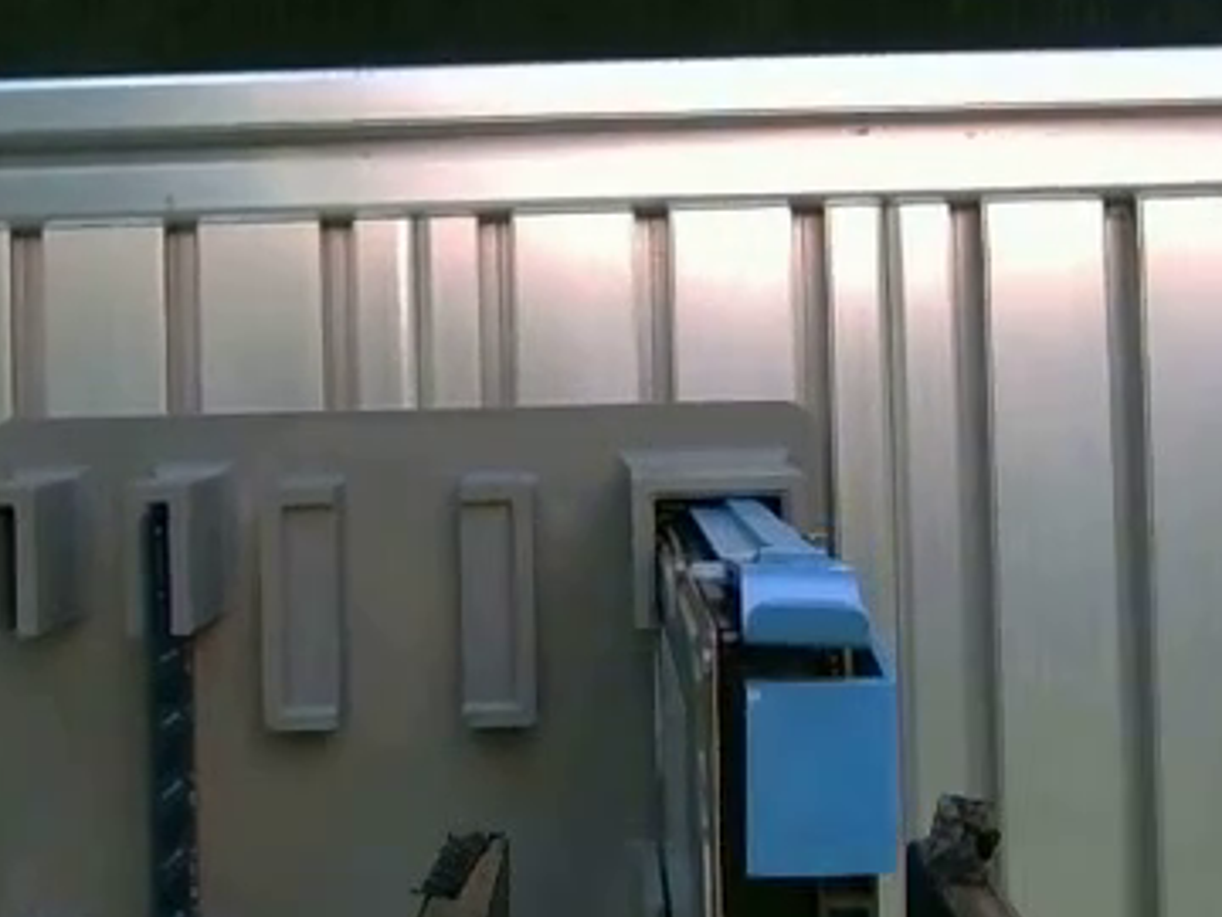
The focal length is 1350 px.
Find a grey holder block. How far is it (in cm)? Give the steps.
Location: (500, 650)
Edges: (498, 473), (498, 728)
Span in pixels = 728 − 473 = 255 px
Actual span ≈ 6.0 cm
Distance from the camera = focal length × actual span ÷ span in pixels = 1350 × 6.0 ÷ 255 = 31.8 cm
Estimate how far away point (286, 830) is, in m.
0.327
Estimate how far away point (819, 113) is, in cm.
34.1
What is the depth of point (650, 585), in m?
0.296
